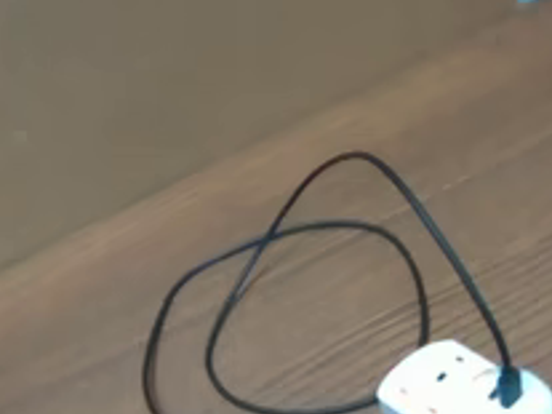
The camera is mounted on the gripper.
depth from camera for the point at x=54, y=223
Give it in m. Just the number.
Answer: 0.774
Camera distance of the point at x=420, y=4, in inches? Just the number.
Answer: 32.3
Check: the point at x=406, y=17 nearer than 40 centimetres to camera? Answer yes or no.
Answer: No.
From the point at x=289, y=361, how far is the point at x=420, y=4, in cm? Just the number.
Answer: 37.6
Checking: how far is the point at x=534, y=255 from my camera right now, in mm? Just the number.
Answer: 635
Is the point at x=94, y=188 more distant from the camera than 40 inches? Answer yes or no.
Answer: No.
